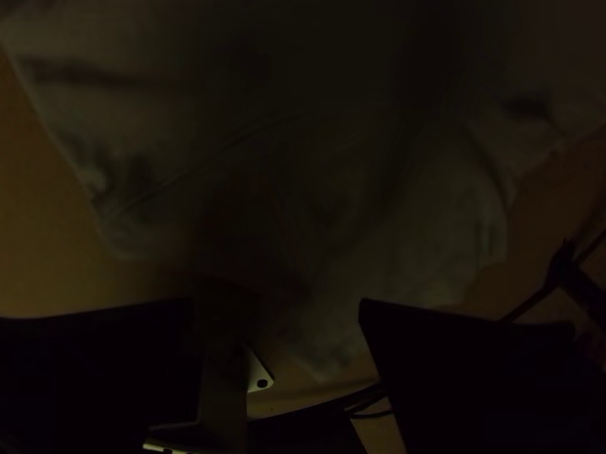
Query: What depth does the camera see the spot at x=353, y=279 at?
Result: about 15.5 cm
Query: What's the z-distance of the spot at x=394, y=288 from the camera?
Result: about 16.3 cm
Query: From where the camera stands, is the spot at x=231, y=318 or the spot at x=248, y=127 closer?
Result: the spot at x=248, y=127
Query: Guess how far the t-shirt located at x=411, y=227 is from the lens.
Result: about 14.8 cm
Query: Camera-wise, the spot at x=373, y=55 or the spot at x=460, y=219, which is closer?
Result: the spot at x=373, y=55
Query: Tell me the distance from the viewpoint to the spot at x=262, y=236.
Result: about 13.6 cm
